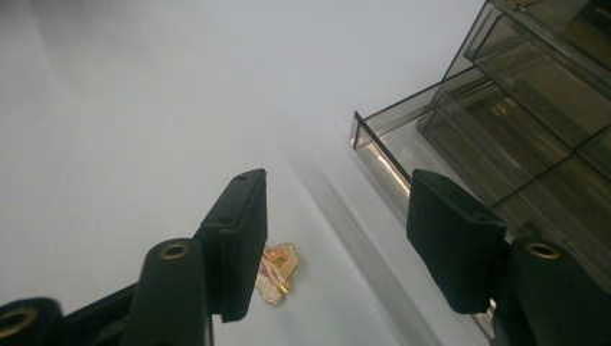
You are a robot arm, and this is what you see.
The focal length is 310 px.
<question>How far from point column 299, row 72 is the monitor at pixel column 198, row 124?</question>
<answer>I can't spot any monitor.</answer>
<question>Is point column 15, row 111 further away from the camera than point column 296, row 315?</question>
<answer>Yes.</answer>
<question>Depth estimate for point column 304, row 157, please.</question>
<answer>It's roughly 8.8 inches from the lens.</answer>
<question>Which is closer to where the photo was taken from, point column 492, row 237 or the trinket?</question>
<answer>Point column 492, row 237, by the look of it.</answer>
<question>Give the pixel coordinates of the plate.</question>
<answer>I can't see the plate here.</answer>
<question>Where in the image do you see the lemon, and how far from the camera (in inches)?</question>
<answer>I can't find the lemon in this picture.</answer>
